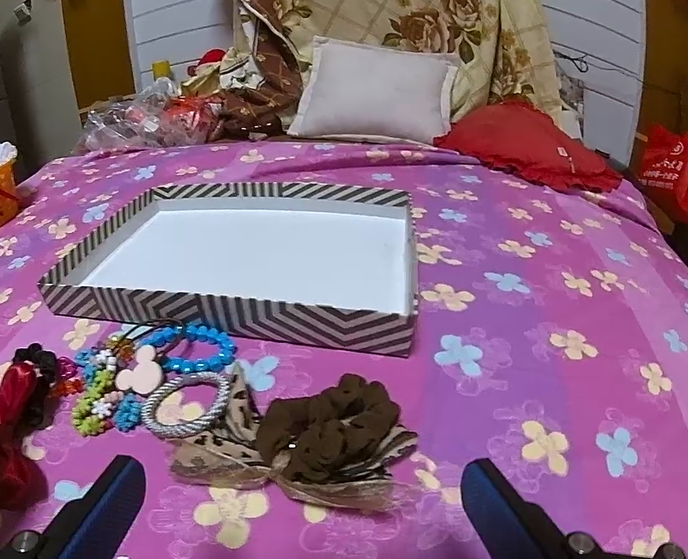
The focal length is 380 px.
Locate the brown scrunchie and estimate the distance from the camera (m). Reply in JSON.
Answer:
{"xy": [333, 422], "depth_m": 0.180}

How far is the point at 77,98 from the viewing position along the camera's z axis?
1.193m

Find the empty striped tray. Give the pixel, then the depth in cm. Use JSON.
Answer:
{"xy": [255, 322], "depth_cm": 25.2}

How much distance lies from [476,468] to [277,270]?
0.271m

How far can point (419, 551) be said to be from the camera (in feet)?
0.469

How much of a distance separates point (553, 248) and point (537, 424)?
0.276 metres

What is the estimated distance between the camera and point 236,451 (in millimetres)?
171

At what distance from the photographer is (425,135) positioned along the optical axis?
0.887m

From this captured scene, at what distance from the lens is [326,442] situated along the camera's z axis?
16.4cm

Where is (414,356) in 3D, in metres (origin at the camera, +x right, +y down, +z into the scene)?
(0.049, 0.051, 0.254)

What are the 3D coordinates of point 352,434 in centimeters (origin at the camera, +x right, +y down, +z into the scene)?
(0.5, 7.4, 17.2)

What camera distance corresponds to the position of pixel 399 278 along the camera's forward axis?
332mm

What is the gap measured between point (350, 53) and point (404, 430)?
3.552ft

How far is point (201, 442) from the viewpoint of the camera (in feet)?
0.583

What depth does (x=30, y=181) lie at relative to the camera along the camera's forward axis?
26.33 inches

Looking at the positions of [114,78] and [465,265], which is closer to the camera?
[465,265]

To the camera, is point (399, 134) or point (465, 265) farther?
point (399, 134)

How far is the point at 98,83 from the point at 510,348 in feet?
5.398

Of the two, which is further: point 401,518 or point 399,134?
point 399,134
